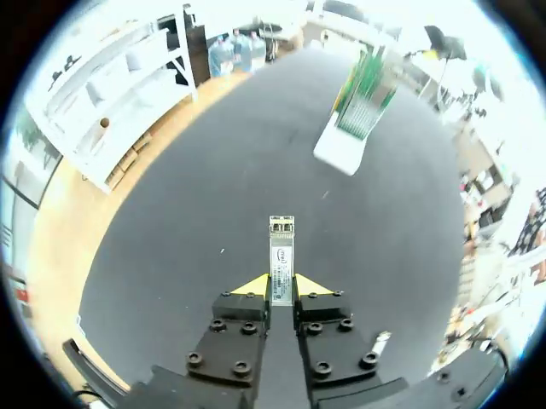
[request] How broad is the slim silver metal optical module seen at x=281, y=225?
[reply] The real width of the slim silver metal optical module seen at x=281, y=225 is roughly 1.4cm.
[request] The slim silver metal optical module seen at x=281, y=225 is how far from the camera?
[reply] Seen from the camera, the slim silver metal optical module seen at x=281, y=225 lies at a depth of 10.9cm.
